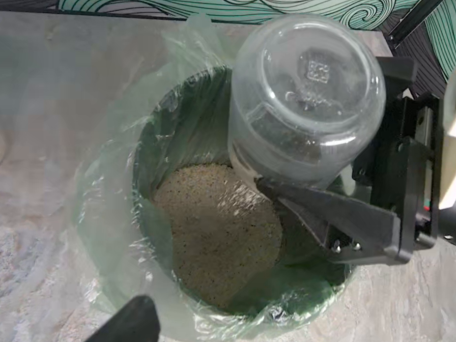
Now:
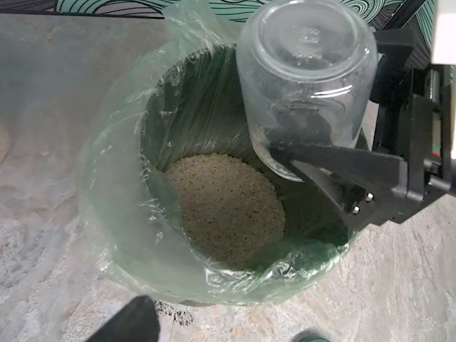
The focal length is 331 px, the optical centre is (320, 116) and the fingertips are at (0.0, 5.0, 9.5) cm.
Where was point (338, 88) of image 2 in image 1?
[342, 140]
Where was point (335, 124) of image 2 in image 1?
[332, 169]
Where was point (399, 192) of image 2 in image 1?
[391, 251]
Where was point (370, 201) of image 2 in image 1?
[357, 250]
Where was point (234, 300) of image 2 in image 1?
out of view
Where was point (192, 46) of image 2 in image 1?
[192, 69]
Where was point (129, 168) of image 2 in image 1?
[120, 204]
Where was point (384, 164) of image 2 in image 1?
[379, 219]
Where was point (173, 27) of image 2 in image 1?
[173, 47]
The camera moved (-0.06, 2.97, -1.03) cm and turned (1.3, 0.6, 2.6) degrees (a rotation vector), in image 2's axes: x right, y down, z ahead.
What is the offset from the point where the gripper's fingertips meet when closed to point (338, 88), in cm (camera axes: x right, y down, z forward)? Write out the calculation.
In image 1: (342, 140)
Lens distortion: small
Without the rotation = (342, 140) rotated by (-1.3, -0.6, -2.6) degrees = (340, 147)
Disparity in y = 147 - 88 = 59 px
Pixels from centre = 147 - 116 = 31 px
Depth = (focal length * move down - pixels from centre * move ahead) / disparity = (331 * 2.97 - 31 * (-1.03)) / 59 = (983.07 - (-31.93)) / 59 = 1015 / 59 = 17.2 cm
Right of the camera = (x - centre x) * depth / focal length = (338 - 320) * 17.2 / 331 = 0.9 cm
Down from the camera = (y - centre y) * depth / focal length = (88 - 116) * 17.2 / 331 = -1.5 cm
From the fingertips = (right, down, depth) - fingertips = (0.9, -1.5, 17.2) - (0.0, 5.0, 9.5) = (0.9, -6.5, 7.7) cm
If I closed now, would that point be between the fingertips? no
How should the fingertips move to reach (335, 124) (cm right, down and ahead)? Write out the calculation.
In image 1: (332, 169)
Lens distortion: small
Without the rotation = (332, 169) rotated by (-1.3, -0.6, -2.6) degrees = (331, 176)
Disparity in y = 176 - 124 = 52 px
Pixels from centre = 176 - 116 = 60 px
Depth = (focal length * move down - pixels from centre * move ahead) / disparity = (331 * 2.97 - 60 * (-1.03)) / 52 = (983.07 - (-61.8)) / 52 = 1044.87 / 52 = 20.1 cm
Right of the camera = (x - centre x) * depth / focal length = (335 - 320) * 20.1 / 331 = 0.9 cm
Down from the camera = (y - centre y) * depth / focal length = (124 - 116) * 20.1 / 331 = 0.5 cm
From the fingertips = (right, down, depth) - fingertips = (0.9, 0.5, 20.1) - (0.0, 5.0, 9.5) = (0.9, -4.5, 10.6) cm
If I closed now, would that point be between the fingertips? no
